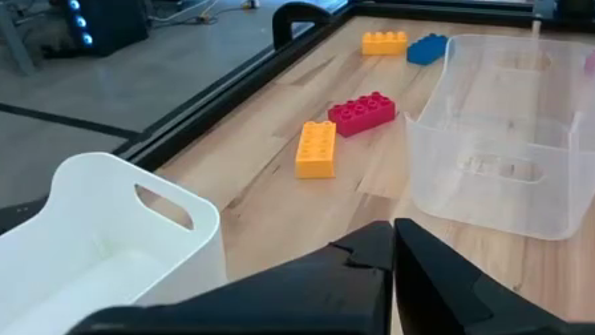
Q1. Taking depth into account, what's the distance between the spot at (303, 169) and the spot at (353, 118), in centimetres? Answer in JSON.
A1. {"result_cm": 8.8}

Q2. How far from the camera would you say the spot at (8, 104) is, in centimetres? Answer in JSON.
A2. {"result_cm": 272.1}

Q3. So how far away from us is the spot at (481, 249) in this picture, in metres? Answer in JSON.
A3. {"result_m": 0.287}

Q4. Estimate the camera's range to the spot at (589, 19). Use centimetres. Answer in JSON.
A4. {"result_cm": 59.0}

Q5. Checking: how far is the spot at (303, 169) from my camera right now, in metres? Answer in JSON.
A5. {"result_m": 0.377}

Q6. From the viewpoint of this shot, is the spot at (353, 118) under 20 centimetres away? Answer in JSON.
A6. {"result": false}

